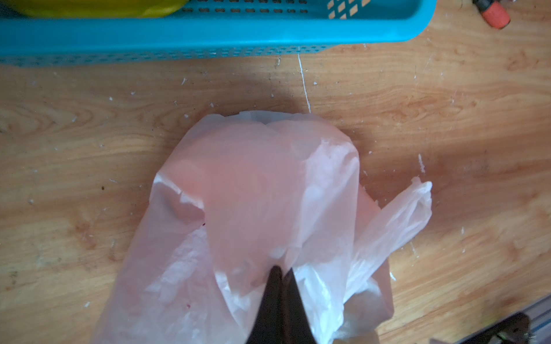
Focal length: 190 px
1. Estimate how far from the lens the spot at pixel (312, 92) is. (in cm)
22.7 centimeters
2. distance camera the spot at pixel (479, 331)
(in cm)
34.6 centimeters
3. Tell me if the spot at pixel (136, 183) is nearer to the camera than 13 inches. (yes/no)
yes
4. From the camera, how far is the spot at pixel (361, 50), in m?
0.238 meters
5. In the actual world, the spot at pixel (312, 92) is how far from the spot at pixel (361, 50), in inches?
3.3 inches
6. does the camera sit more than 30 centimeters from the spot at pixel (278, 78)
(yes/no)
no
